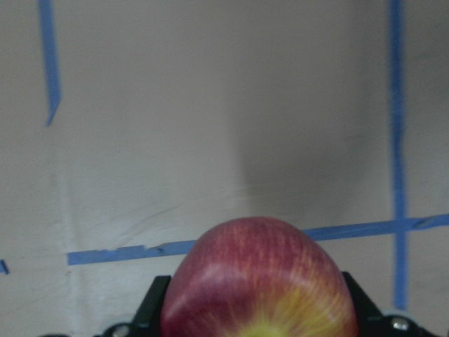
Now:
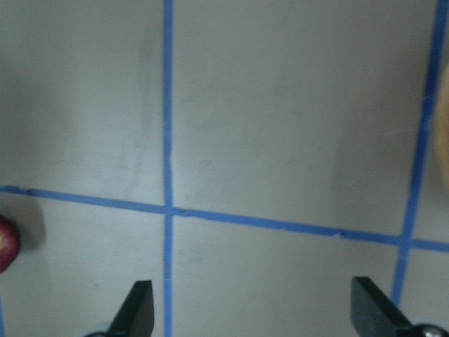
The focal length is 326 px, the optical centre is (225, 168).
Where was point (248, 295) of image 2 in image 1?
out of view
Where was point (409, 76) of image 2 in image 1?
out of view
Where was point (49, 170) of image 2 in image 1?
[199, 204]
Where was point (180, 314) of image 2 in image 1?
out of view
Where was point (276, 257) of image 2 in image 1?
out of view
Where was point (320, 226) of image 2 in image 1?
out of view
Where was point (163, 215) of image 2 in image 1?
[392, 236]
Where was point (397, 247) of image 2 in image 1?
out of view
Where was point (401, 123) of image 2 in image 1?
out of view
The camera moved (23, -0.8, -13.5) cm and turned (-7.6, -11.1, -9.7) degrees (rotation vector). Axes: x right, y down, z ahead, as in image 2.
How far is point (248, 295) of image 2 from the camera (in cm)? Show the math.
Same point in image 1: out of view, so can't triangulate
Depth by eye ≈ 35.5 cm
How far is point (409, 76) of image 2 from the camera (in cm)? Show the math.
Same point in image 1: out of view, so can't triangulate
Depth by eye ≈ 27.6 cm
